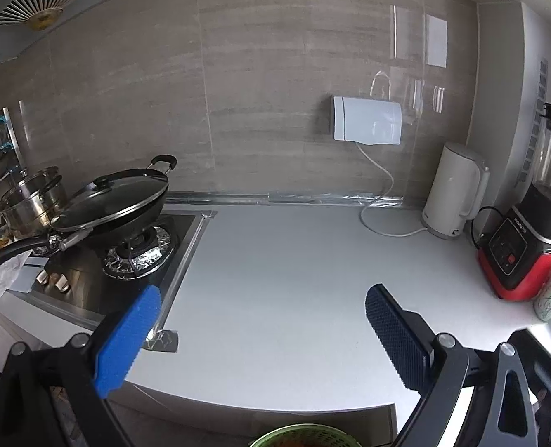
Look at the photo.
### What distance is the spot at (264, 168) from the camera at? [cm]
72.9 centimetres

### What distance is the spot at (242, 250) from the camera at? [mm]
613 millimetres

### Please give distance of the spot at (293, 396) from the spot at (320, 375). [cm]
5.9 centimetres

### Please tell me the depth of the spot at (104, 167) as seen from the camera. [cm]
73.7 centimetres

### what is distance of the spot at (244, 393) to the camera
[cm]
33.6 centimetres

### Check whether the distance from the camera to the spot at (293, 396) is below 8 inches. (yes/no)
No

